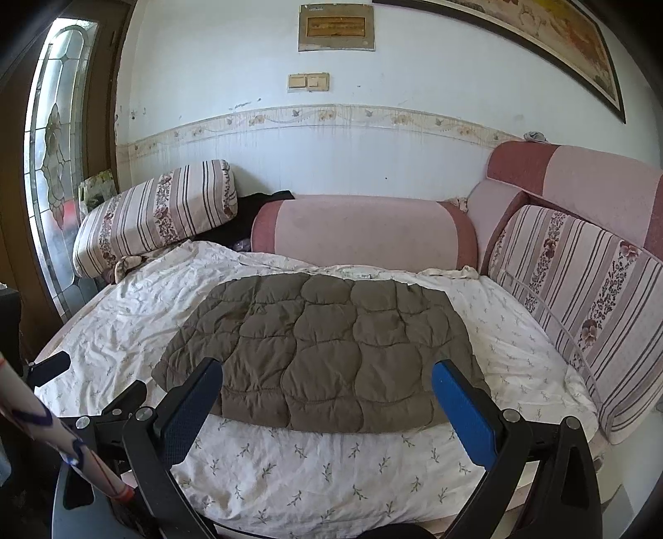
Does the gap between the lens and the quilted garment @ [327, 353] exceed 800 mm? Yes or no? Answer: No.
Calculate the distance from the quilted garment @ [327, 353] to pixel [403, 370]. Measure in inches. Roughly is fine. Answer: 5 in.
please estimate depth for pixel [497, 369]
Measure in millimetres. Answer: 426 mm.
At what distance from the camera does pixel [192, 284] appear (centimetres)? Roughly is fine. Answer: 70 cm.
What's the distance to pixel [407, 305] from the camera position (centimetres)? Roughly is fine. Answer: 48 cm.
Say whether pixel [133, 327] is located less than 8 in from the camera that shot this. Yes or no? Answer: No.
